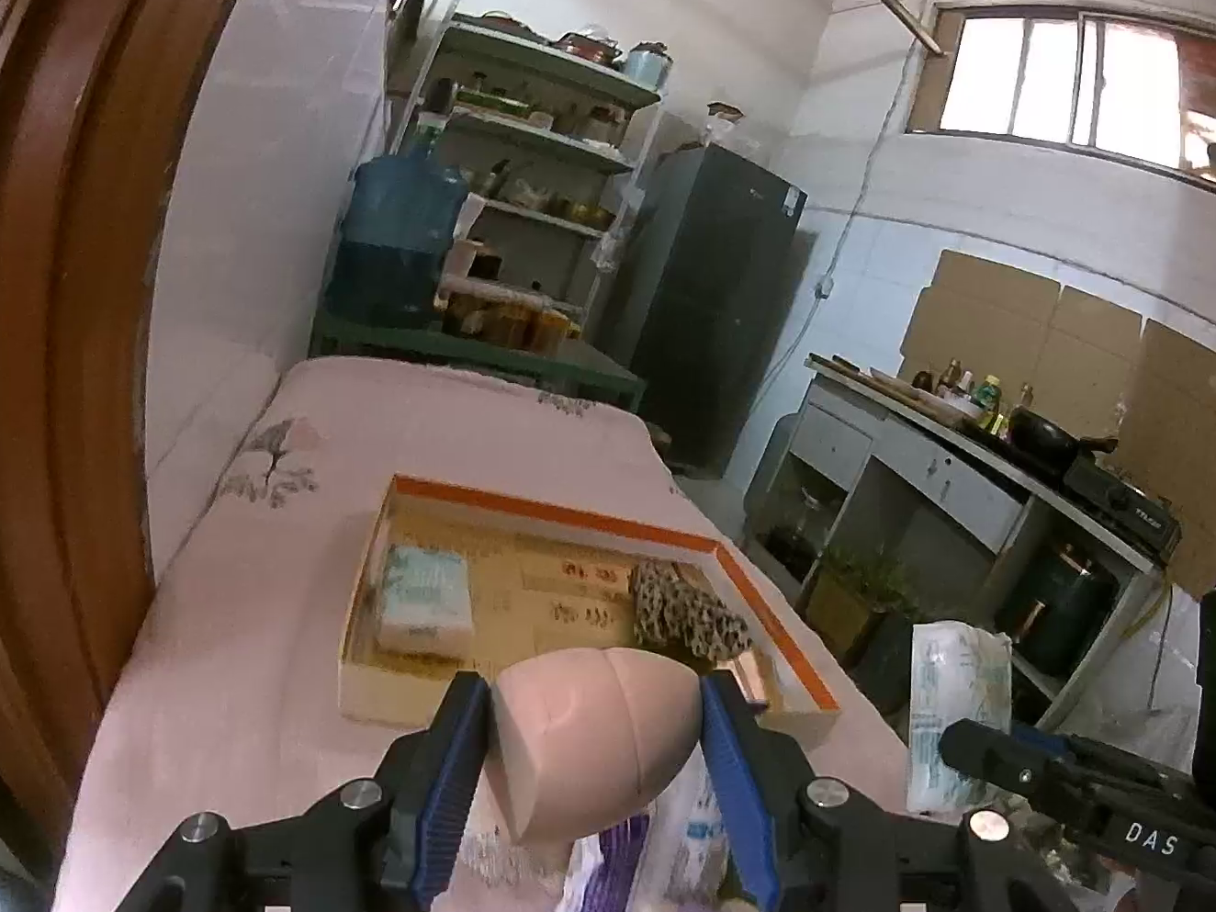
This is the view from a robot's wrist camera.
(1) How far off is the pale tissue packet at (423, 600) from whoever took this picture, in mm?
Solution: 301 millimeters
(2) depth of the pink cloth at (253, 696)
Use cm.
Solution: 23.6 centimeters
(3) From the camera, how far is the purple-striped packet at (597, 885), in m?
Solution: 0.181 meters
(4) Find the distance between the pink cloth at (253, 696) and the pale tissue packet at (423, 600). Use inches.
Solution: 4.3 inches
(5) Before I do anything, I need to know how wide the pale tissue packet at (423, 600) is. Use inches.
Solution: 2.2 inches
